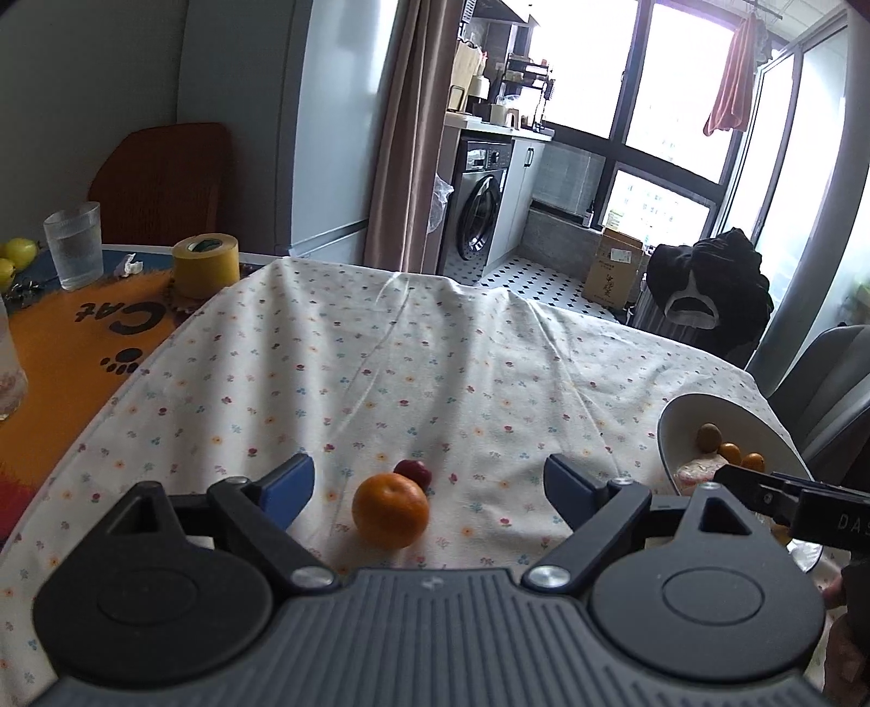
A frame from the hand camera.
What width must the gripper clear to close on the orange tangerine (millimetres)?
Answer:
About 43 mm.
